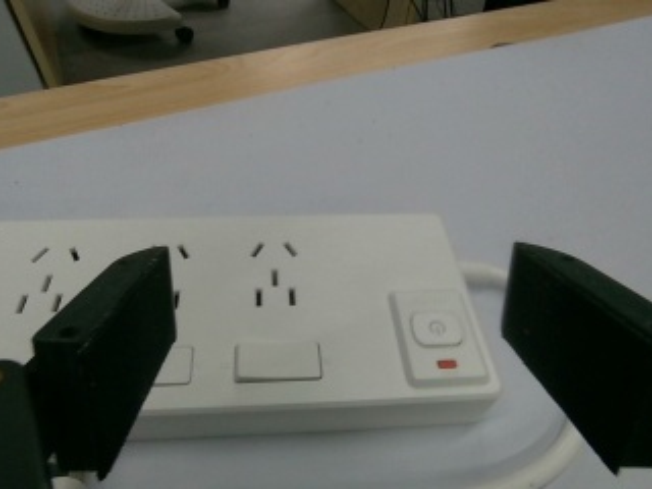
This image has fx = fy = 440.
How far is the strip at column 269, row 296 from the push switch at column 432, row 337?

They're about 2.4 inches apart.

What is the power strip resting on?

The power strip is resting on a pale, flat surface with a light wooden edge.

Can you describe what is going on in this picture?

A white power strip with several sockets and switches lies on a pale surface with a light wooden edge, and the black fingers of a gripper reach in from both sides. Its white cable curves away on the right. A grey floor and part of what looks like a wheeled chair can be seen in the background.

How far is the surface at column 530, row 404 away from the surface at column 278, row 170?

They're about 6.6 inches apart.

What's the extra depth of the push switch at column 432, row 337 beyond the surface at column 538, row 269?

The push switch at column 432, row 337 is 2.8 inches farther back.

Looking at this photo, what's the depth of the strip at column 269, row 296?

Approximately 6.6 inches.

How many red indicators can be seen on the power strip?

There is one red indicator.

